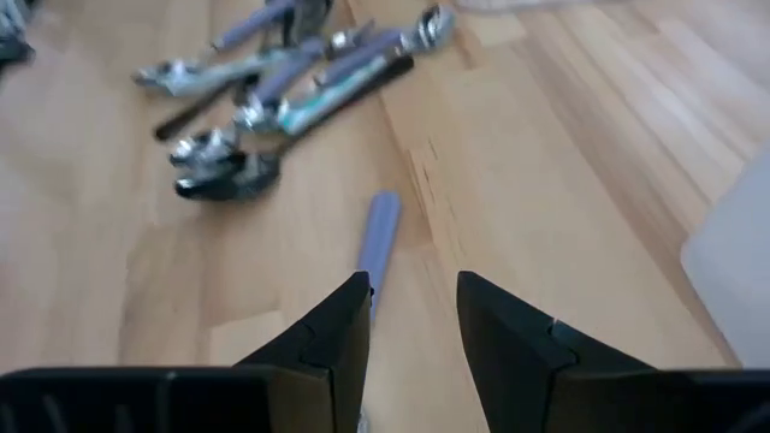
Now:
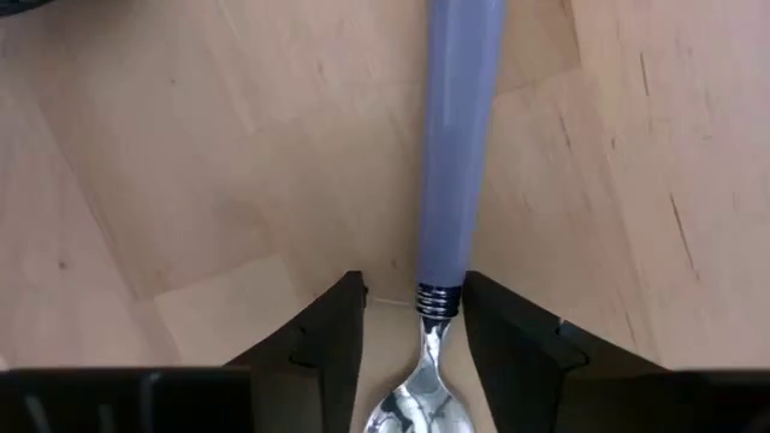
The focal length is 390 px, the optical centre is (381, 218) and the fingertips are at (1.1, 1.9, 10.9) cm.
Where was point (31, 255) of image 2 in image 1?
[161, 305]
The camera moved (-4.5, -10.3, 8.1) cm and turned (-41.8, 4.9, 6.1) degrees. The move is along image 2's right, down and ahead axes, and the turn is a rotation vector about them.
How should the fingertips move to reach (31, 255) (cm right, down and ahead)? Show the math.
Match in image 1: (161, 305)
Lens distortion: small
With the camera's turn undone = (161, 305) rotated by (41.8, -4.9, -6.1) degrees = (85, 28)
Shift in y = 28 - 255 = -227 px
Pixels from centre = 28 - 218 = -190 px
Depth = (focal length · move down - pixels from centre · move ahead) / shift = (390 · (-10.3) - (-190) · 8.1) / (-227) = (-4017 - (-1539)) / (-227) = -2478 / (-227) = 10.9 cm
Right of the camera = (x - centre x) · depth / focal length = (31 - 381) · 10.9 / 390 = -9.8 cm
Down from the camera = (y - centre y) · depth / focal length = (255 - 218) · 10.9 / 390 = 1.0 cm
Offset = (right, down, depth) - fingertips = (-9.8, 1.0, 10.9) - (1.1, 1.9, 10.9) = (-10.9, -0.9, 0.0) cm
Would the fingertips close on that exact spot? no
